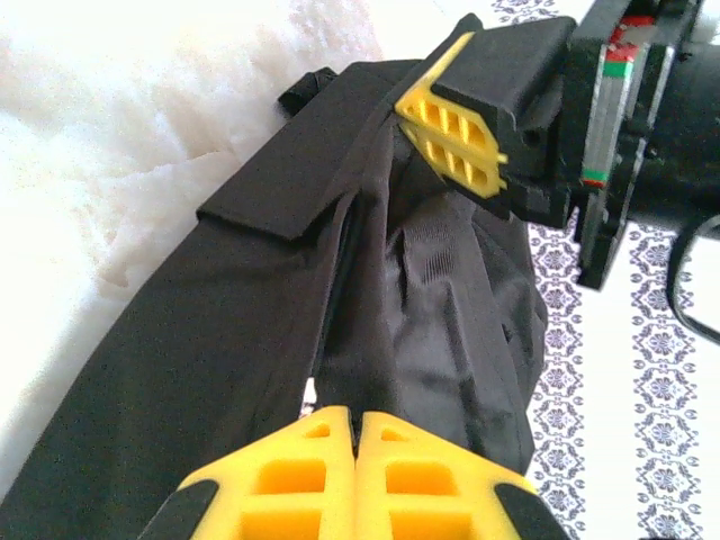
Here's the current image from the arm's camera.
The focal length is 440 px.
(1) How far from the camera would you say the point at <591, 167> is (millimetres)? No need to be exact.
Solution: 131 millimeters
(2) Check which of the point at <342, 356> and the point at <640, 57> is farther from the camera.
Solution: the point at <342, 356>
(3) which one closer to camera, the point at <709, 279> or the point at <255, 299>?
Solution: the point at <255, 299>
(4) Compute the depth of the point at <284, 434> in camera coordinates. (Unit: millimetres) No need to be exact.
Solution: 79 millimeters
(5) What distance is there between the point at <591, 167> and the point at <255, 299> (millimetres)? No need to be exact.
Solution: 133 millimeters
